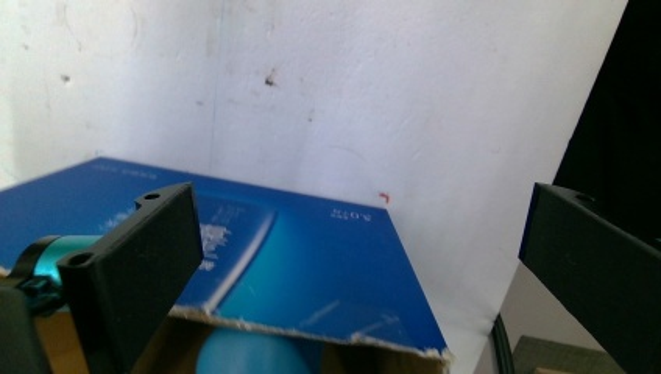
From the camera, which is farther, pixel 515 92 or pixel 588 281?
pixel 515 92

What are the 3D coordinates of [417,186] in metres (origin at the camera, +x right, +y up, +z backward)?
(0.075, 0.001, -0.296)

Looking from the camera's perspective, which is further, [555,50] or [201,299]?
[555,50]

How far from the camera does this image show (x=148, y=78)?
25.9cm

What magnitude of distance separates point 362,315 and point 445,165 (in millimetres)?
177

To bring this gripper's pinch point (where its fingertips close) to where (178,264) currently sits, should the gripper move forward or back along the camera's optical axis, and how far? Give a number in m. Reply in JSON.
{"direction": "back", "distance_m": 0.027}

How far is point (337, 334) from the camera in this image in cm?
14.1

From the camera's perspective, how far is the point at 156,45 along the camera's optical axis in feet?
0.83

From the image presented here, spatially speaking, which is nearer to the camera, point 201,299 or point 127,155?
point 201,299

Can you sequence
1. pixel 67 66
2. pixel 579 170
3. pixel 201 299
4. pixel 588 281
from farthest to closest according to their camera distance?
pixel 579 170, pixel 67 66, pixel 201 299, pixel 588 281

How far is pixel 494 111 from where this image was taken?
278 millimetres

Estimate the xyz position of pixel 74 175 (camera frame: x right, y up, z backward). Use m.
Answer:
(-0.179, 0.008, -0.234)

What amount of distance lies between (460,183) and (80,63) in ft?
1.05

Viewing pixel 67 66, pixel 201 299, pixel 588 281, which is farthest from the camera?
pixel 67 66

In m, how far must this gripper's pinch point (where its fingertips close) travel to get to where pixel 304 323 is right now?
0.07

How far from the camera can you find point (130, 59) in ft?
0.84

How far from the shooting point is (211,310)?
0.451 feet

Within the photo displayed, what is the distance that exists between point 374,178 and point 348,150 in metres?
0.03

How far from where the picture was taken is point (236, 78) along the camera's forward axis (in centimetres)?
26.2

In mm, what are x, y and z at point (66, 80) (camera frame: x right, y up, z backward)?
(-203, 82, -258)

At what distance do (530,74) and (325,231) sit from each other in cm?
20.8

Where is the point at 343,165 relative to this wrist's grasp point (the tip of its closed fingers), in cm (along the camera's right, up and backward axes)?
(0.1, 2.0, -17.6)

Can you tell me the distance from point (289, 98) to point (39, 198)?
173 millimetres

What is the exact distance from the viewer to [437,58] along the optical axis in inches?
10.34

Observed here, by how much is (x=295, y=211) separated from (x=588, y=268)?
0.644 feet

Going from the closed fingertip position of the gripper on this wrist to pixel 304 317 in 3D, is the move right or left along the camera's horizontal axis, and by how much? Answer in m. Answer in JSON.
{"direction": "left", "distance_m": 0.021}

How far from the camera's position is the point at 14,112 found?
0.26 metres
